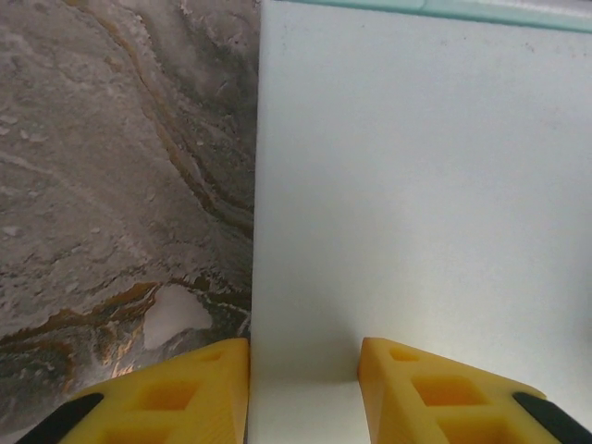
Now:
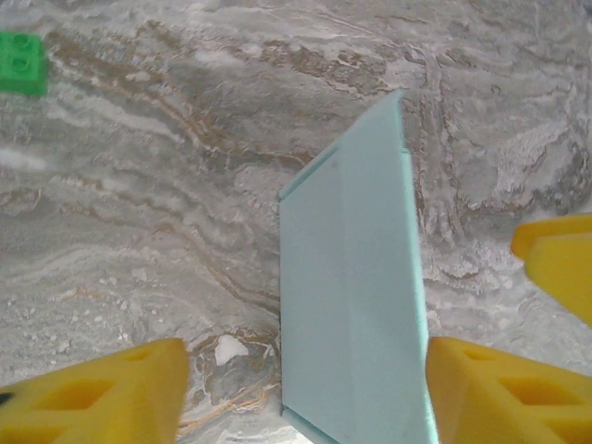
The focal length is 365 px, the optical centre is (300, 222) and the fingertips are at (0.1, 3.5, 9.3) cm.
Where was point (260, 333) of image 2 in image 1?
[239, 288]
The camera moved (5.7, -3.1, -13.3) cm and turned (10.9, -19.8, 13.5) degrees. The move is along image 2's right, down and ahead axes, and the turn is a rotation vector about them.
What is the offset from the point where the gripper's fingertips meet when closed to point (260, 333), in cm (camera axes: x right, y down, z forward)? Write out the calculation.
Match in image 1: (239, 288)
Lens distortion: small
Corrected for the turn = (239, 288) rotated by (-10.9, 19.8, -13.5) degrees = (393, 362)
Shift in x = 393 - 260 = 133 px
Pixels from centre = 393 - 300 = 93 px
Depth = (focal length × move right - pixels from centre × move ahead) / shift = (365 × 5.7 - 93 × (-13.3)) / 133 = (2080.5 - (-1236.9)) / 133 = 3317.4 / 133 = 24.9 cm
Right of the camera = (x - centre x) × depth / focal length = (260 - 300) × 24.9 / 365 = -2.7 cm
Down from the camera = (y - centre y) × depth / focal length = (333 - 222) × 24.9 / 365 = 7.6 cm
Offset = (right, down, depth) - fingertips = (-2.7, 7.6, 24.9) - (0.1, 3.5, 9.3) = (-2.8, 4.1, 15.6) cm
Would the fingertips close on that exact spot? no
